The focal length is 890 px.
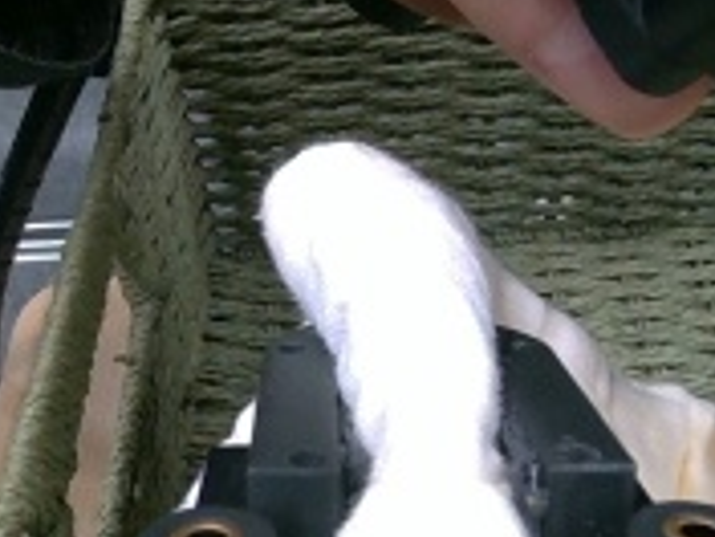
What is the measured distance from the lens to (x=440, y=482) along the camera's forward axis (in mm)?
75

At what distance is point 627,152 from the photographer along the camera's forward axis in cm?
31.4

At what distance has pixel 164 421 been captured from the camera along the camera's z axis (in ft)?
0.805

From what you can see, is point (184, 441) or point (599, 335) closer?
point (184, 441)

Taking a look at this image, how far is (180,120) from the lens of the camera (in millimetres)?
288

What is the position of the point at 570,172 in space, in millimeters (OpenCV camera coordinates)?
(76, -33, 321)

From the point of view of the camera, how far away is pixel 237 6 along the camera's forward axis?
0.269 meters

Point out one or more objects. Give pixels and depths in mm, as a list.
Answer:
- basket wall (599, 193): 327 mm

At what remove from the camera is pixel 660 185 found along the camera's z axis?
12.83 inches

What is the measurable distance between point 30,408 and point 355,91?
6.56 inches

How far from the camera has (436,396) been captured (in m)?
0.082

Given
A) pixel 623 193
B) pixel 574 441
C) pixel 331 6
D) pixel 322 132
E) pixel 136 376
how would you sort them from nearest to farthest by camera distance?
pixel 574 441
pixel 136 376
pixel 331 6
pixel 322 132
pixel 623 193

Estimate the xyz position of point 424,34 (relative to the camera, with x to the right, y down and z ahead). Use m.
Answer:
(0.020, -0.072, 0.281)

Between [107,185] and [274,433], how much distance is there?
15.0cm

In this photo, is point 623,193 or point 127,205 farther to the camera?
point 623,193

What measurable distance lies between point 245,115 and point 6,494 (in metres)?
0.174

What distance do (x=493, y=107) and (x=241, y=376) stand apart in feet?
0.408

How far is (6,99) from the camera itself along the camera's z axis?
1553mm
